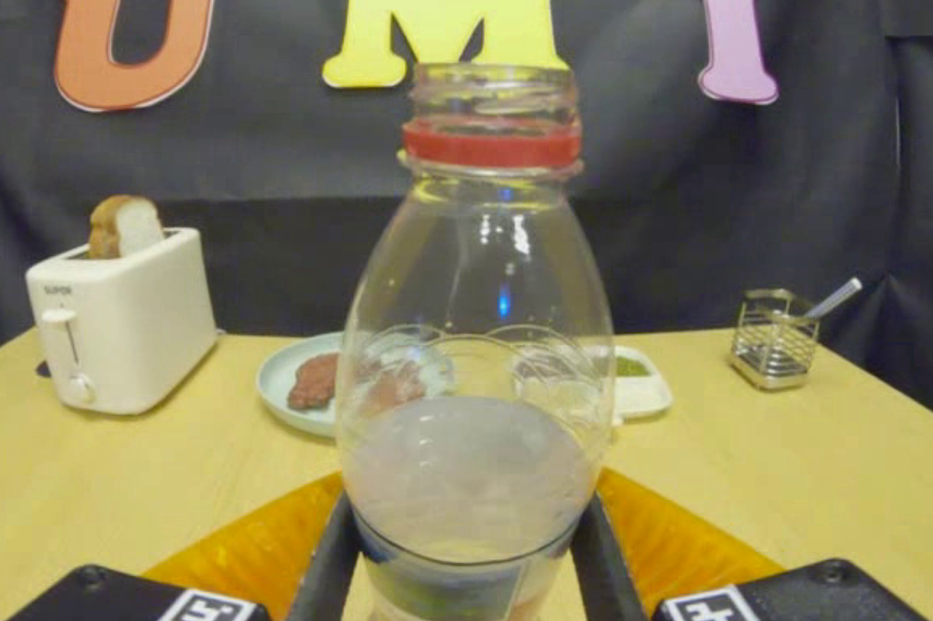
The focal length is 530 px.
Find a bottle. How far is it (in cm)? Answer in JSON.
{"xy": [478, 325], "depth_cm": 9.0}
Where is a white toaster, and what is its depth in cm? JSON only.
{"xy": [126, 321], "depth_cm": 39.8}
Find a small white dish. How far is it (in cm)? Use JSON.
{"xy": [312, 421], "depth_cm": 41.9}
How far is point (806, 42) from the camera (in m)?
0.735
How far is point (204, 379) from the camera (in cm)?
49.2
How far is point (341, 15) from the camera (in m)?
0.643
